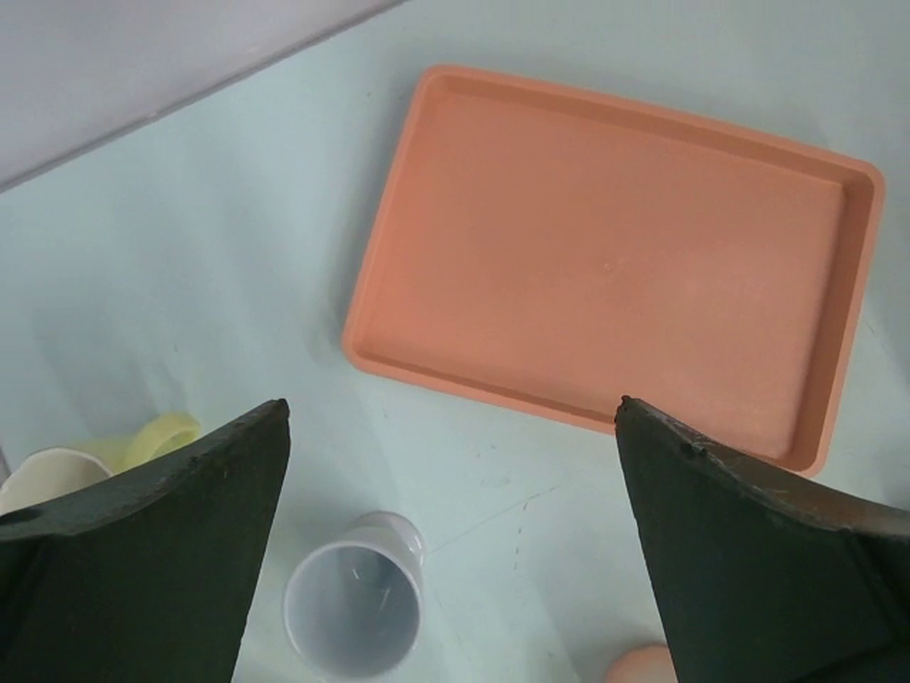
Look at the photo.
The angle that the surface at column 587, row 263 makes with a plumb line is 89 degrees.
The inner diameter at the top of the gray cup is 75 millimeters.
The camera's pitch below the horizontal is 87 degrees.
